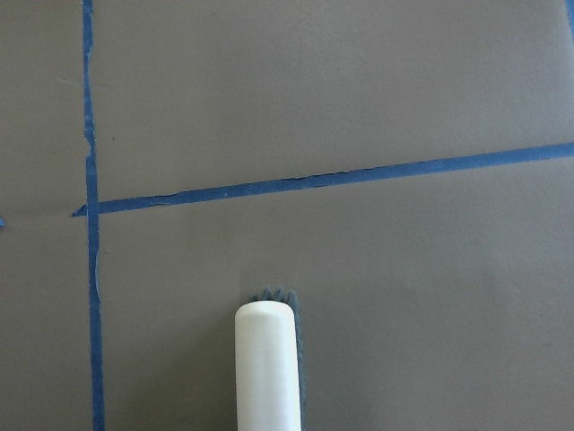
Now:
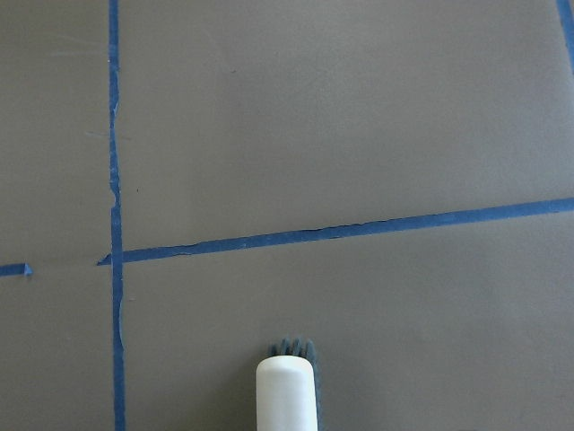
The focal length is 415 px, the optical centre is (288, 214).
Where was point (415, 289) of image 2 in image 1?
[401, 238]
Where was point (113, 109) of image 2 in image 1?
[87, 54]
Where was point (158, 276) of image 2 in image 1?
[135, 227]
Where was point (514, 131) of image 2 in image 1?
[506, 75]
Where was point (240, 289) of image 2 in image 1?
[221, 240]
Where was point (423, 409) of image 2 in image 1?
[408, 359]
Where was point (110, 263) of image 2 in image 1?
[86, 214]
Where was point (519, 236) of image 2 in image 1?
[509, 183]
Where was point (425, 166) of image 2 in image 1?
[413, 112]
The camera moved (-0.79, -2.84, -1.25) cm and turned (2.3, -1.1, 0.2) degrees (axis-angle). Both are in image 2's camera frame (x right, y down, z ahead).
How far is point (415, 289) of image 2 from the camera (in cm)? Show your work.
In image 1: (401, 238)
Lens distortion: small
With the camera's turn undone = (401, 238) rotated by (-2.3, 1.1, -0.2) degrees = (410, 255)
Parallax in y = 255 - 289 = -34 px
Pixels from centre = 255 - 214 = 41 px
Depth = (focal length * move down - pixels from centre * move ahead) / parallax = (415 * (-2.84) - 41 * (-1.25)) / (-34) = (-1178.6 - (-51.25)) / (-34) = -1127.35 / (-34) = 33.2 cm
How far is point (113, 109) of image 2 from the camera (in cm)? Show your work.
In image 1: (87, 54)
Lens distortion: small
With the camera's turn undone = (87, 54) rotated by (-2.3, 1.1, -0.2) degrees = (99, 75)
Parallax in y = 75 - 109 = -34 px
Pixels from centre = 75 - 214 = -139 px
Depth = (focal length * move down - pixels from centre * move ahead) / parallax = (415 * (-2.84) - (-139) * (-1.25)) / (-34) = (-1178.6 - 173.75) / (-34) = -1352.35 / (-34) = 39.8 cm
